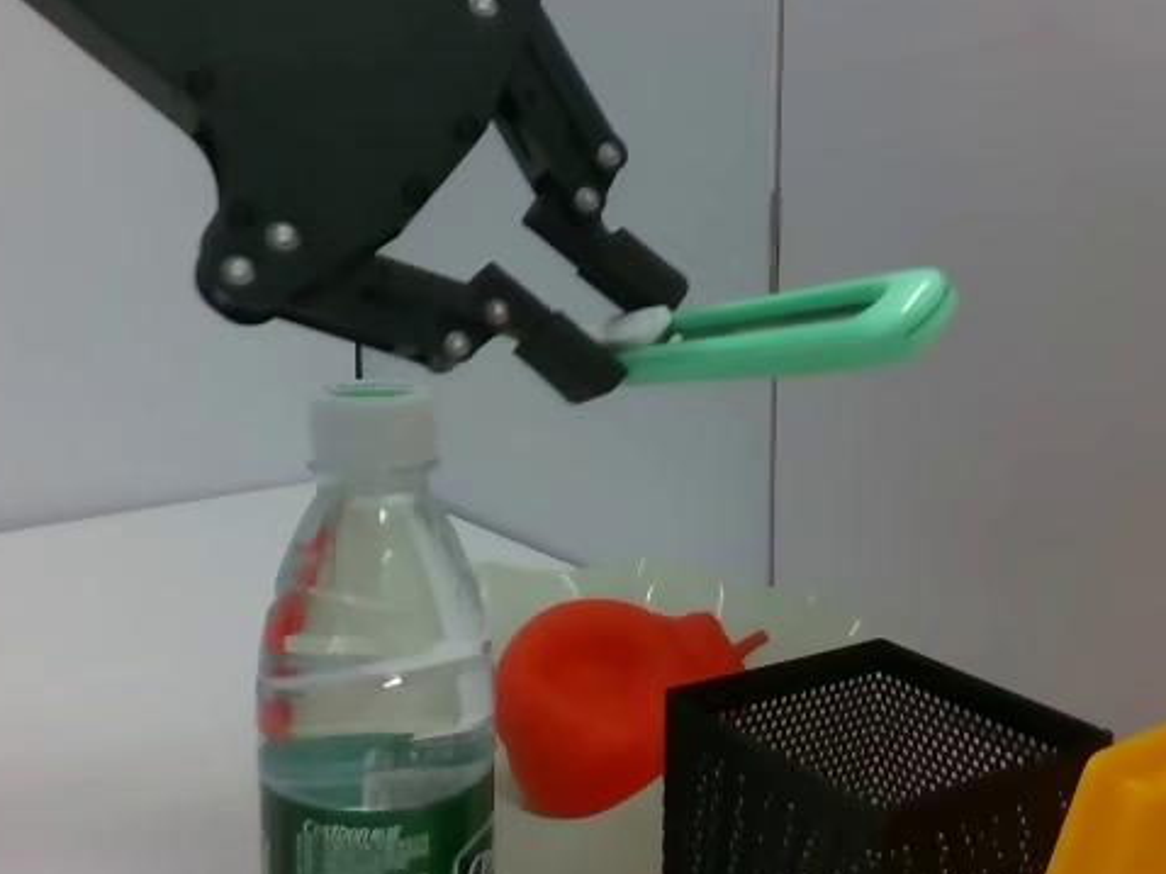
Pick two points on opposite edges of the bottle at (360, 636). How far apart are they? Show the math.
Real size ≈ 5.5 cm
Edge pixels: (264, 636), (485, 636)
Size in the image = 485 - 264 = 221 px
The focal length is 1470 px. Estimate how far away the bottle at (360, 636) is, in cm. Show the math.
Distance = focal length × real size / size in the image = 1470 × 5.5 / 221 = 36.6 cm
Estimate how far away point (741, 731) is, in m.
0.33
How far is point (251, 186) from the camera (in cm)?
26.0
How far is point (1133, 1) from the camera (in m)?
0.50
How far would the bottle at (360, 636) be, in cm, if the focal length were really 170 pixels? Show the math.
Distance = focal length × real size / size in the image = 170 × 5.5 / 221 = 4.2 cm
